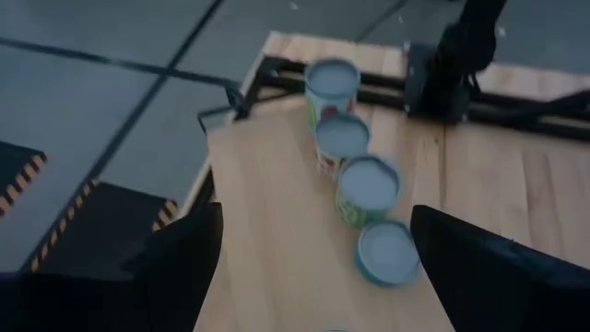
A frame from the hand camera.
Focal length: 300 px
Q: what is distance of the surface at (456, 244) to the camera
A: Somewhere near 8 cm.
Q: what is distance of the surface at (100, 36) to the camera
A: Somewhere near 222 cm.
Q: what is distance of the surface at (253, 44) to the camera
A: Somewhere near 209 cm.
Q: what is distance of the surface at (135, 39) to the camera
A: Somewhere near 219 cm.
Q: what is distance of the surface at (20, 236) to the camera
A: Somewhere near 141 cm.
